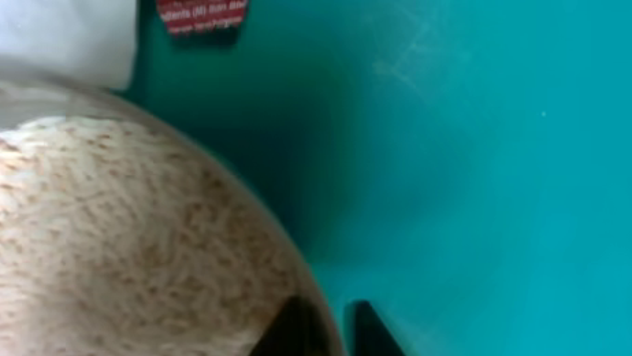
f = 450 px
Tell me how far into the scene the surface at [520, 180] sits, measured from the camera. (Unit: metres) approx. 0.11 m
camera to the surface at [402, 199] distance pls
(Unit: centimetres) approx. 11 cm
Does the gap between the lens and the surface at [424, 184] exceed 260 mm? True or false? false
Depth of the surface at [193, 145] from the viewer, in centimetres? approx. 11 cm
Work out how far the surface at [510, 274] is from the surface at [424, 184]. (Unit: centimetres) approx. 3 cm
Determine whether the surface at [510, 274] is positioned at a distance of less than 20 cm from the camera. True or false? true
